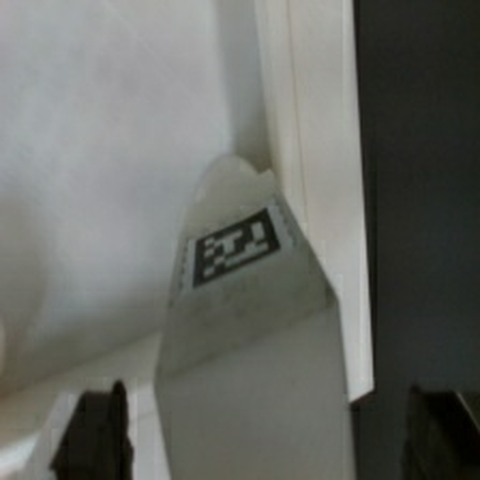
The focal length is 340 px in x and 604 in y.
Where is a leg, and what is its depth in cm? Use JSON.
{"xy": [247, 343], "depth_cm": 5.8}
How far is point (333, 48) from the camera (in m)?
0.113
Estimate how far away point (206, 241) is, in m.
0.095
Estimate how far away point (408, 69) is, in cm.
14.3
